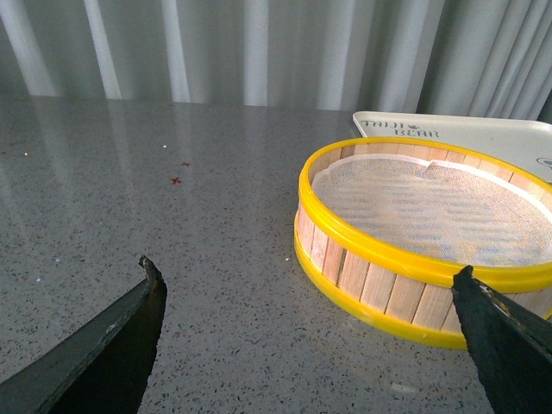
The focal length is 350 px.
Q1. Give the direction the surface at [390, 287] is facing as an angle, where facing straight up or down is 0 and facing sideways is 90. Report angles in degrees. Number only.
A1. 89

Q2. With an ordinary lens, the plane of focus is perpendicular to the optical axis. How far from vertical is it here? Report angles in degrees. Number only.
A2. 31

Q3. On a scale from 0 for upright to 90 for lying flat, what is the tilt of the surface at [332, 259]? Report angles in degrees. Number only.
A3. 1

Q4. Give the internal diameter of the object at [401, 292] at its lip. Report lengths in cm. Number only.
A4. 21

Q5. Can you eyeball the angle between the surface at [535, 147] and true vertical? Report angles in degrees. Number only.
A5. 89

